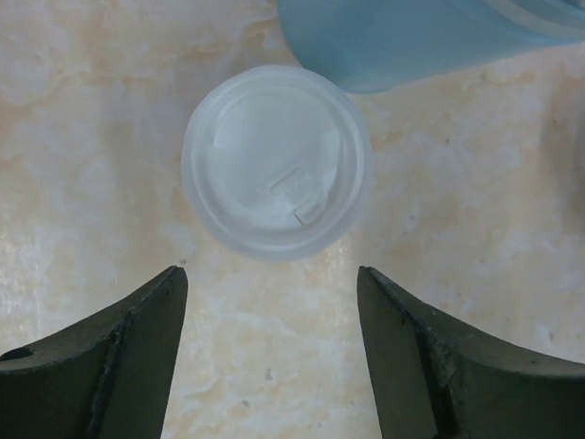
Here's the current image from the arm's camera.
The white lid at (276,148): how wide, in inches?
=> 3.7 inches
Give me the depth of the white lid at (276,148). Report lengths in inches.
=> 8.0 inches
